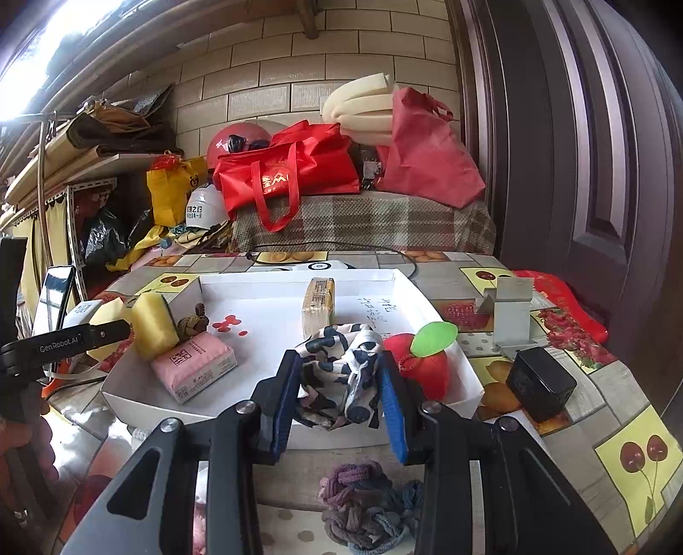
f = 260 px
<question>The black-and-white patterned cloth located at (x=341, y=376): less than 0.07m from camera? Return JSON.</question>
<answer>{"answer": false}</answer>
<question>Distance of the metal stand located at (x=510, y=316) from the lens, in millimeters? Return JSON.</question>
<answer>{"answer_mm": 264}</answer>
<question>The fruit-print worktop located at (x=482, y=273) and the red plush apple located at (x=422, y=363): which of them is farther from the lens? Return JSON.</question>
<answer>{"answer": "fruit-print worktop"}</answer>
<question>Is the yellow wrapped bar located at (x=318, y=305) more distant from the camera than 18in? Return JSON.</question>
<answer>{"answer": false}</answer>
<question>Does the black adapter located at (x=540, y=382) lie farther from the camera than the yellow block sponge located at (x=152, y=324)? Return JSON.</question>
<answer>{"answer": false}</answer>
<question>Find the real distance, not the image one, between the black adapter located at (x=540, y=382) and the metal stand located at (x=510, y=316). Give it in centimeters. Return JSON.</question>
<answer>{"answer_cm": 11.7}</answer>
